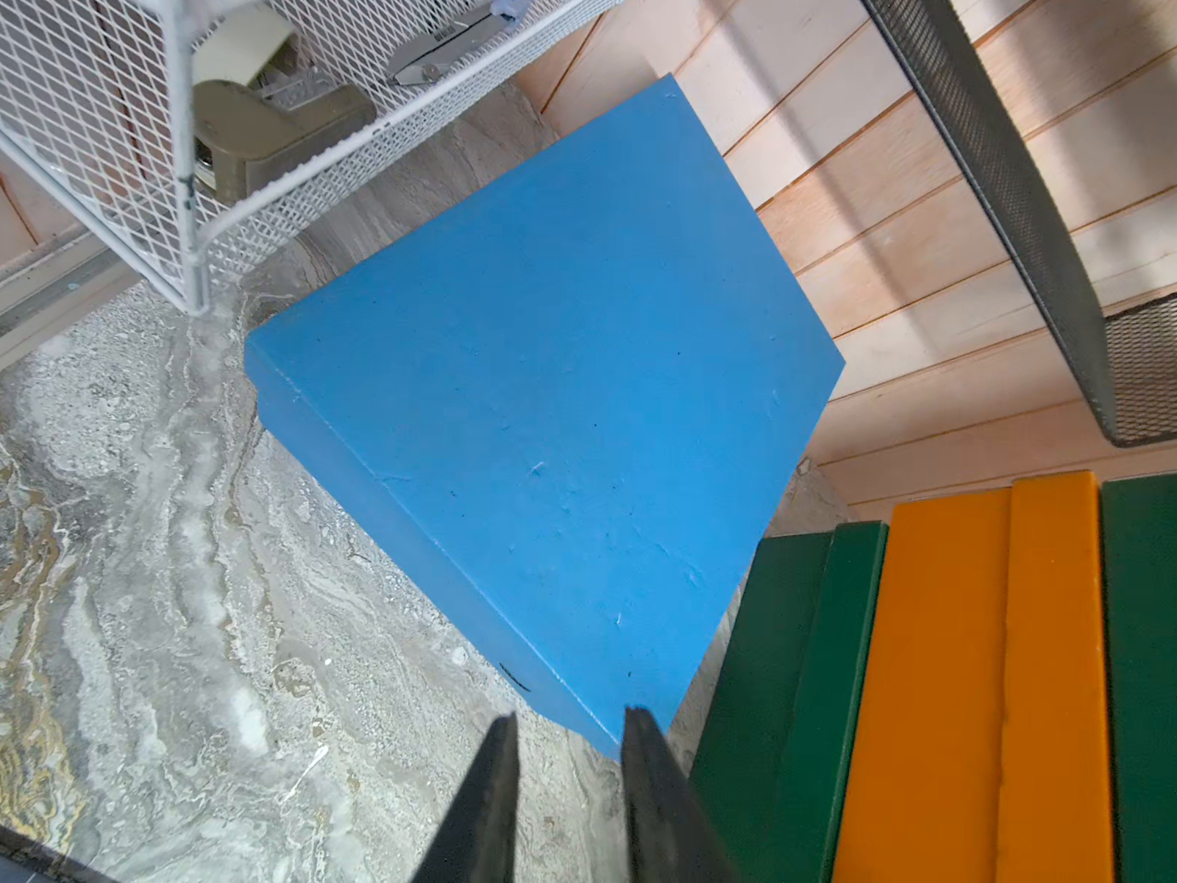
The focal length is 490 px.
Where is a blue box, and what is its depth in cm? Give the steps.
Location: (552, 388)
Endpoints: (445, 213), (708, 643)
Size in pixels = √((708 − 445)² + (643 − 213)²) = 504 px
Actual size ≈ 24.6 cm
Distance = focal length × actual size ÷ size in pixels = 490 × 24.6 ÷ 504 = 23.9 cm
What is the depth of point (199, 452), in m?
0.265
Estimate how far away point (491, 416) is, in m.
0.226
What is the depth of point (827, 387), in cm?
38.0
